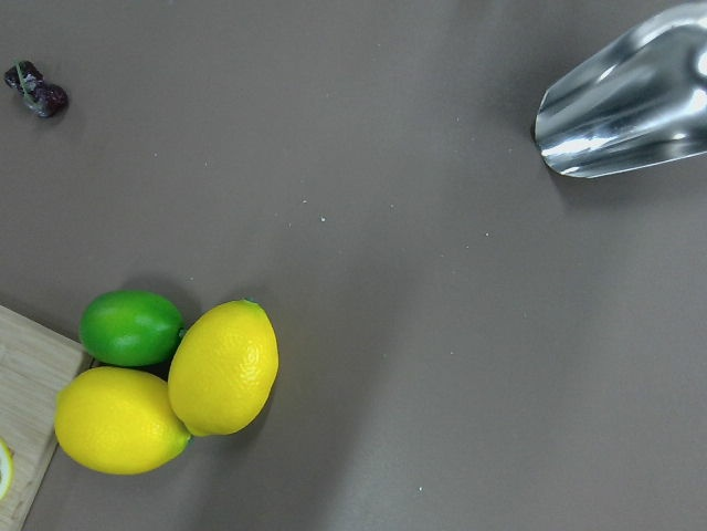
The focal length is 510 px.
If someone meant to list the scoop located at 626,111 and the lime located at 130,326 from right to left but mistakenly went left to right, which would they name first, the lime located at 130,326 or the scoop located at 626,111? the lime
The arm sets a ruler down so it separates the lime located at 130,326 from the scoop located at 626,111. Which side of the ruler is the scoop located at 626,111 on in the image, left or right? right
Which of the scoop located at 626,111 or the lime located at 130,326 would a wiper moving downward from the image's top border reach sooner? the scoop
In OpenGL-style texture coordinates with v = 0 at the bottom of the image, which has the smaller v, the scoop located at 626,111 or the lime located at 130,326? the lime
